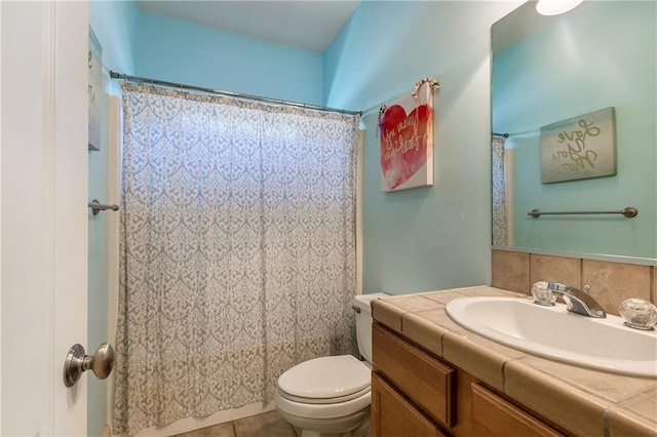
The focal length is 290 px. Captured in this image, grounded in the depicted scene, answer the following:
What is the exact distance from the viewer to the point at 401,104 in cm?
159

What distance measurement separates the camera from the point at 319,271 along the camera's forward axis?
1956mm

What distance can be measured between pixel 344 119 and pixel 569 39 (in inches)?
51.4

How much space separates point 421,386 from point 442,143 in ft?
3.38

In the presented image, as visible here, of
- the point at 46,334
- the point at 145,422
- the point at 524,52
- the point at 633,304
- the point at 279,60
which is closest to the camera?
the point at 46,334

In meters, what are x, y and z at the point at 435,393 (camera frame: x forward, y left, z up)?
(0.70, -0.26, -0.42)

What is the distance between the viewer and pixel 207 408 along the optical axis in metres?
1.70

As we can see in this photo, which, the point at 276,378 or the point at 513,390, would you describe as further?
the point at 276,378

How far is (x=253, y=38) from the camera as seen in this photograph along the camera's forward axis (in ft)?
8.02

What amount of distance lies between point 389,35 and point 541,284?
157cm

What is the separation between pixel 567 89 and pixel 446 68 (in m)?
0.55

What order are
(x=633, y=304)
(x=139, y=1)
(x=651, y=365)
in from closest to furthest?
(x=651, y=365) → (x=633, y=304) → (x=139, y=1)

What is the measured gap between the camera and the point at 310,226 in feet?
6.33

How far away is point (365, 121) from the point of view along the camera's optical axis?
2.03 metres

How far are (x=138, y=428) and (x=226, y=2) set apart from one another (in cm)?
269

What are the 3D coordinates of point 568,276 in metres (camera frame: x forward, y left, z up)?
(0.89, -0.74, -0.18)

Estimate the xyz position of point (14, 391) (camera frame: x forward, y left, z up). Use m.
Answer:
(0.33, 0.35, -0.19)

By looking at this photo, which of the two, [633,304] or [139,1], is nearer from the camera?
[633,304]

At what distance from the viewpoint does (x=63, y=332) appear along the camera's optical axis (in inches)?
17.7

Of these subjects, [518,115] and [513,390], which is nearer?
[513,390]

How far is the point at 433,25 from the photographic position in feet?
4.60

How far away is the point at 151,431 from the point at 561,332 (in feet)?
6.55

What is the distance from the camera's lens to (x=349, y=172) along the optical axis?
205 cm
